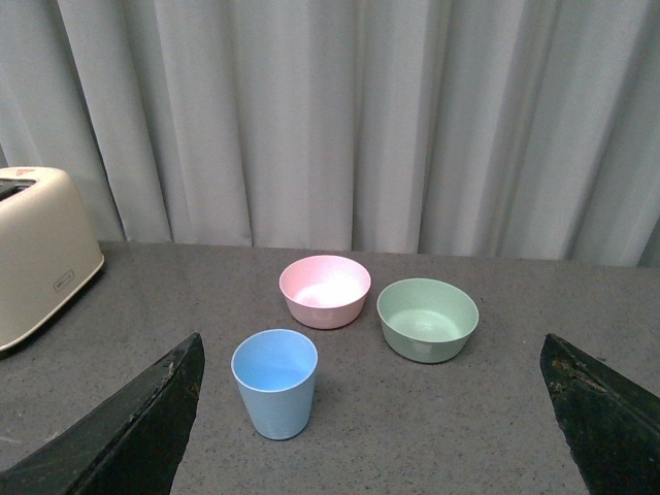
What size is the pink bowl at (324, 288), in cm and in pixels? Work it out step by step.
Physical size ≈ 11.2 cm
Edge pixels: (282, 291), (367, 291)
Size in the image = 367 - 282 = 85 px
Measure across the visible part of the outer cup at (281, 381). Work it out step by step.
Physical size ≈ 10.0 cm
Edge pixels: (263, 331), (300, 431)
Size in the image = √((300 - 263)² + (431 - 331)²) = 107 px
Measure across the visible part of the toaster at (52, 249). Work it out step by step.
Physical size ≈ 19.8 cm
Edge pixels: (52, 168), (52, 315)
Size in the image = 315 - 168 = 147 px
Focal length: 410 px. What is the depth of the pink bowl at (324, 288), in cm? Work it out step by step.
Distance = focal length × physical size / size in the image = 410 × 11.2 / 85 = 54.0 cm
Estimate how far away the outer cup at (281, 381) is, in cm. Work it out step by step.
Distance = focal length × physical size / size in the image = 410 × 10.0 / 107 = 38.3 cm
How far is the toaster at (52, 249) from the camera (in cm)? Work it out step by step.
Distance = focal length × physical size / size in the image = 410 × 19.8 / 147 = 55.2 cm
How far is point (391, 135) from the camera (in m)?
0.598
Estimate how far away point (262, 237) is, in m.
0.707
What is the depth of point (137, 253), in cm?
68.5
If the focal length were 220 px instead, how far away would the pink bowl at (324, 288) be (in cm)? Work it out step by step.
Distance = focal length × physical size / size in the image = 220 × 11.2 / 85 = 29.0 cm
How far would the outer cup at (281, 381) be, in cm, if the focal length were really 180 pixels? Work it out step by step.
Distance = focal length × physical size / size in the image = 180 × 10.0 / 107 = 16.8 cm
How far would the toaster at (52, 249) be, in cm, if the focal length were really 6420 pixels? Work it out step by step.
Distance = focal length × physical size / size in the image = 6420 × 19.8 / 147 = 864.7 cm
